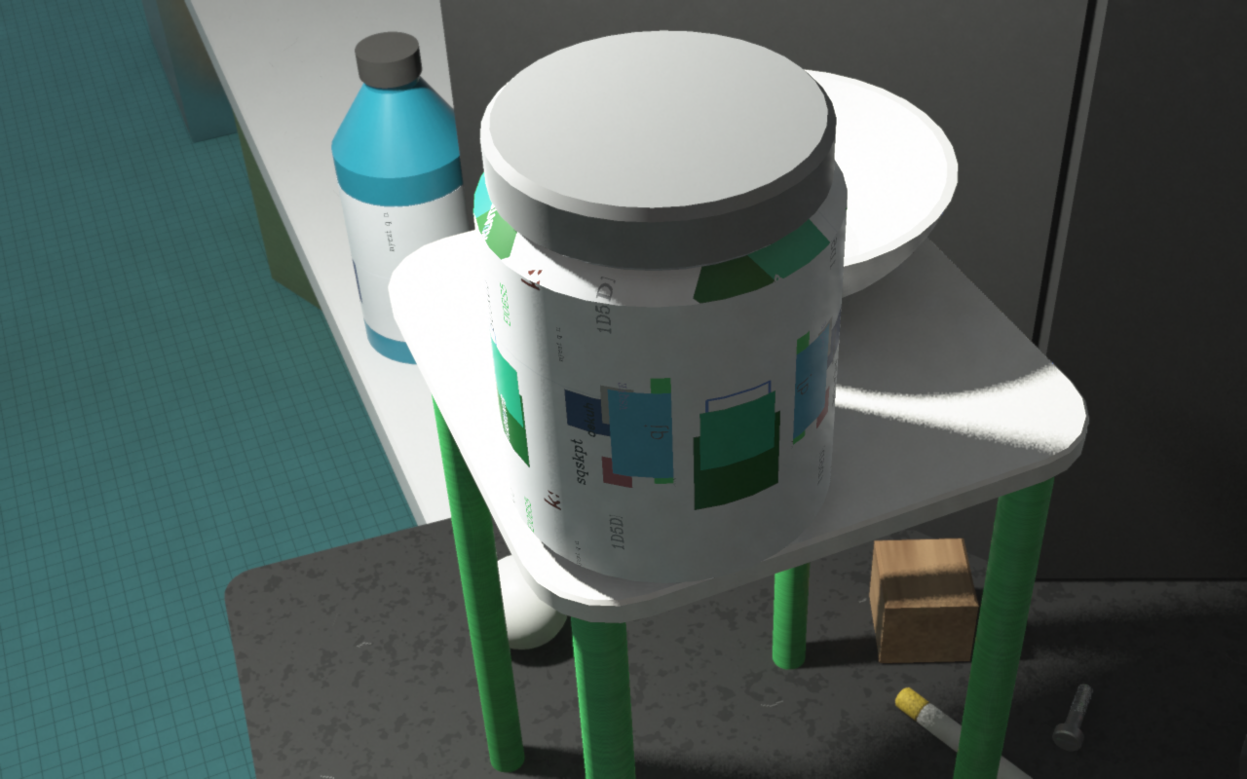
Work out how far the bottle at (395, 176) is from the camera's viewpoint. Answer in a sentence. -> The bottle at (395, 176) sits 29.1 inches from the camera.
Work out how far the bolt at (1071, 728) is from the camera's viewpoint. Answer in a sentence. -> The bolt at (1071, 728) sits 24.0 inches from the camera.
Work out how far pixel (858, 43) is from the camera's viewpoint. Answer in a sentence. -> Pixel (858, 43) sits 22.7 inches from the camera.
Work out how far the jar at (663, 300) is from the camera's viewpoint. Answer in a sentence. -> The jar at (663, 300) sits 12.1 inches from the camera.
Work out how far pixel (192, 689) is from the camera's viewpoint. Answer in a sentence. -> Pixel (192, 689) sits 66.1 inches from the camera.
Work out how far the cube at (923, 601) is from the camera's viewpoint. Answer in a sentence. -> The cube at (923, 601) sits 24.7 inches from the camera.
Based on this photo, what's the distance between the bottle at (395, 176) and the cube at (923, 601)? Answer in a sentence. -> The cube at (923, 601) lies at a distance from the bottle at (395, 176) of about 12.4 inches.
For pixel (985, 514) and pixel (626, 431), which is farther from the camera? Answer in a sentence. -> When pixel (985, 514) and pixel (626, 431) are compared by camera distance, the farther is pixel (985, 514).
